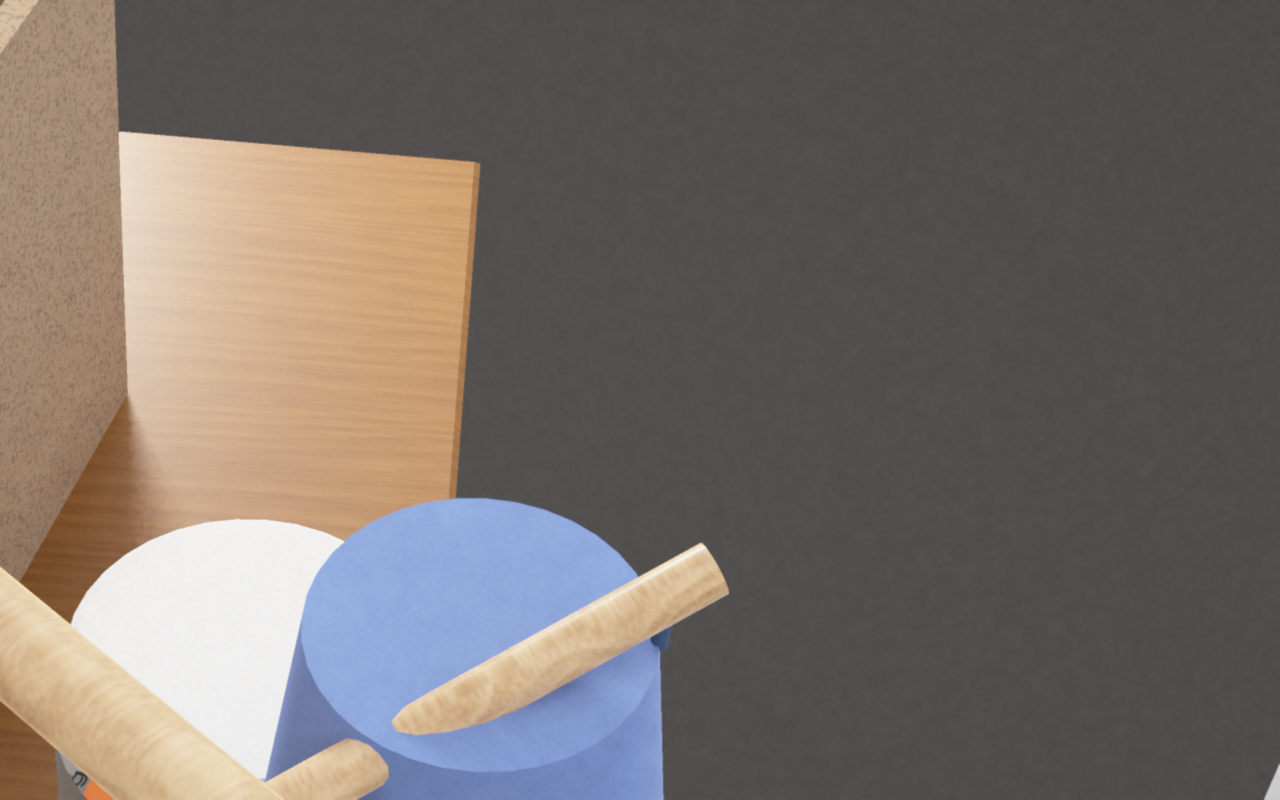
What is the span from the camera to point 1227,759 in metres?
1.739

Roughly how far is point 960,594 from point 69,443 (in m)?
1.139

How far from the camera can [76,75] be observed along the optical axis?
0.676 meters

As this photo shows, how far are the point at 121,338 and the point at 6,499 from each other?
0.079 meters

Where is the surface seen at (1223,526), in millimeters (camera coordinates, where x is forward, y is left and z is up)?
(1888, -405, -88)

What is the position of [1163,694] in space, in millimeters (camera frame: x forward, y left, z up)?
(1772, -341, -192)

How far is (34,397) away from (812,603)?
1131mm

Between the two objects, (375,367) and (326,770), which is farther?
(375,367)

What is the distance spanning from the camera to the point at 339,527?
75.9 cm

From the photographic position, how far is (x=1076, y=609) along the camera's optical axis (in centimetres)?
181.8

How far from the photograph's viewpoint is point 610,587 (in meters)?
0.438

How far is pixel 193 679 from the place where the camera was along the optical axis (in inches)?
21.77

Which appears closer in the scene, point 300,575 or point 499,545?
point 499,545

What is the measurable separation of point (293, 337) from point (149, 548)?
0.240 m

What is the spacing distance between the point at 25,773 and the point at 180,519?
0.095 meters

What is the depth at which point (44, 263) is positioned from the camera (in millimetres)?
688

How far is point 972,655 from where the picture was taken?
1.779 m

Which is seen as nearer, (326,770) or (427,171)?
(326,770)

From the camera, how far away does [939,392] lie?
1.954 metres

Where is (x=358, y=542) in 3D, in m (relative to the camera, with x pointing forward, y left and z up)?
(0.439, 0.045, -0.023)

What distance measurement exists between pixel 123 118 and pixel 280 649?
1570 millimetres

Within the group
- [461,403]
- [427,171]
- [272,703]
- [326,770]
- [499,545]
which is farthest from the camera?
[427,171]

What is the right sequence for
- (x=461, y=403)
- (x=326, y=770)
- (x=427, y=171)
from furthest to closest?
(x=427, y=171)
(x=461, y=403)
(x=326, y=770)
